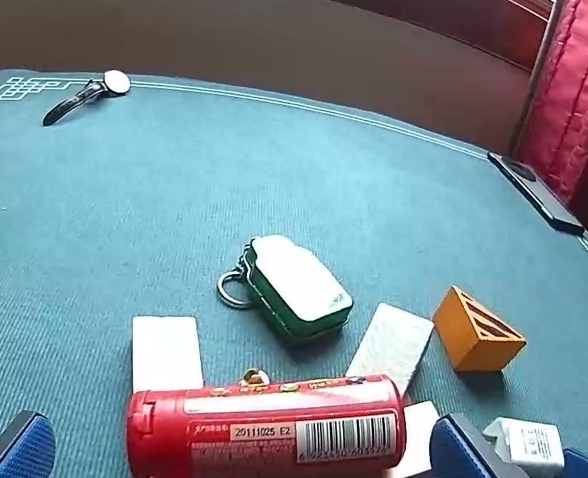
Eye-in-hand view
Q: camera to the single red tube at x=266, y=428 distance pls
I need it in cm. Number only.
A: 12.9
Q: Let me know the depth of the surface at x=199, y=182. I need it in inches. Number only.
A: 12.9
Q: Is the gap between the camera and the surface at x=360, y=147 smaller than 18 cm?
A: no
